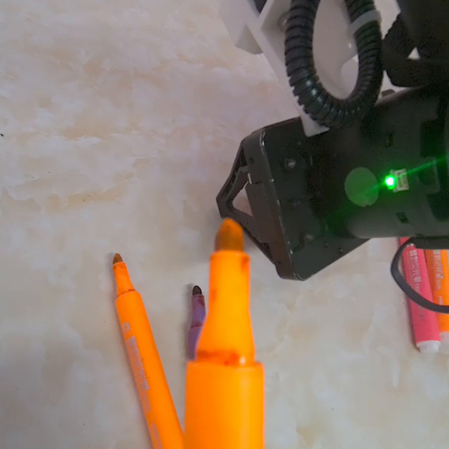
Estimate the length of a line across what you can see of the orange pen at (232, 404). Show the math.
Physical size ≈ 1.4 cm
Edge pixels: (186, 404), (263, 405)
Apparent size = √((263 − 186)² + (405 − 404)²) = 77 px
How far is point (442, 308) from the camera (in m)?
0.270
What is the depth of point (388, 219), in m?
0.142
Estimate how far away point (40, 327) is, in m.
0.191
